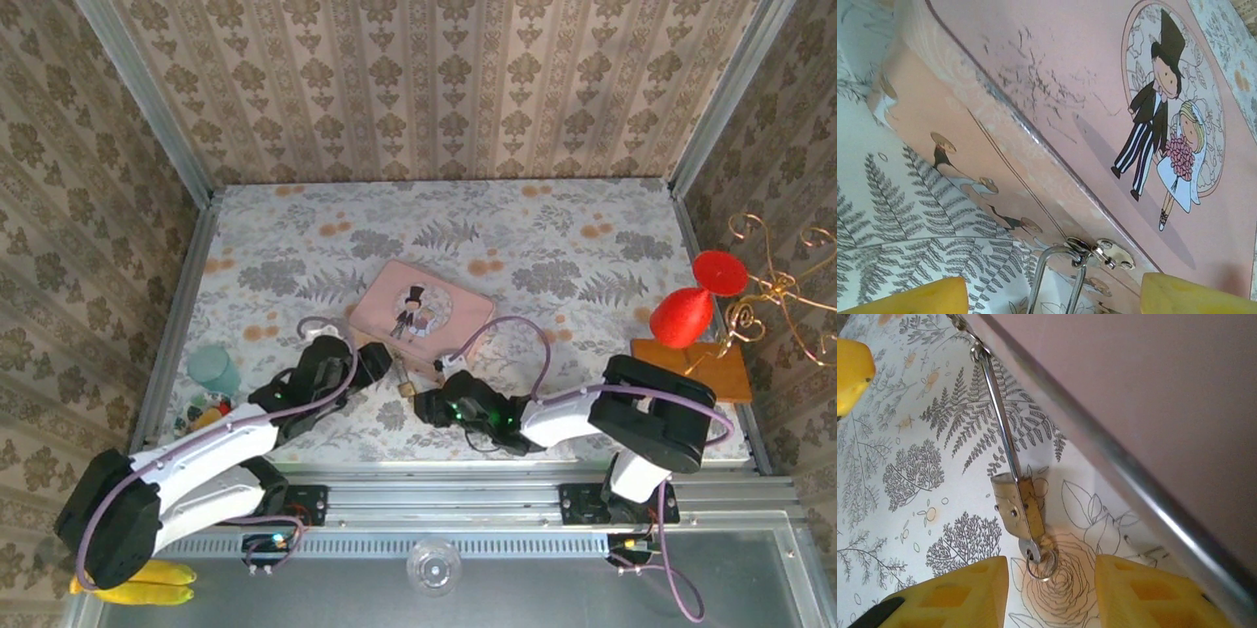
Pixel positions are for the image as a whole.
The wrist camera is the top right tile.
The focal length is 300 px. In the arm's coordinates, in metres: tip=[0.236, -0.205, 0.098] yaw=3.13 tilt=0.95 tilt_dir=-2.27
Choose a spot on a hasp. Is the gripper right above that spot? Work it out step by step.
Hasp: pixel (1095, 252)
Spot straight below the gripper: (949, 274)
Offset right in the picture ≈ 0.040 m
Offset up in the picture ≈ 0.010 m
Picture right, in the arm's axes = (cos(yaw), sin(yaw)) = (cos(3.13), sin(3.13)) = (-1.000, 0.012)
Picture up, in the arm's axes = (-sin(yaw), cos(yaw)) = (-0.012, -1.000)
Move = offset right × picture right + offset up × picture up = 0.040 × (-1.000, 0.012) + 0.010 × (-0.012, -1.000) = (-0.040, -0.010) m
Goal = tip + move = (0.236, -0.205) + (-0.040, -0.010) = (0.196, -0.215) m
Distance to move = √((-0.040)² + (-0.010)²) = 0.041 m
Lined up (within 0.02 m)? 0.041 ≥ 0.02, so no
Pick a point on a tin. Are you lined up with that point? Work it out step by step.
Tin: pixel (1108, 113)
Spot straight below the gripper: (949, 274)
Offset right in the picture ≈ 0.026 m
Offset up in the picture ≈ 0.066 m
Picture right, in the arm's axes = (cos(yaw), sin(yaw)) = (cos(3.13), sin(3.13)) = (-1.000, 0.012)
Picture up, in the arm's axes = (-sin(yaw), cos(yaw)) = (-0.012, -1.000)
Move = offset right × picture right + offset up × picture up = 0.026 × (-1.000, 0.012) + 0.066 × (-0.012, -1.000) = (-0.027, -0.066) m
Goal = tip + move = (0.236, -0.205) + (-0.027, -0.066) = (0.209, -0.271) m
Distance to move = √((-0.027)² + (-0.066)²) = 0.071 m
Lined up (within 0.02 m)? 0.071 ≥ 0.02, so no
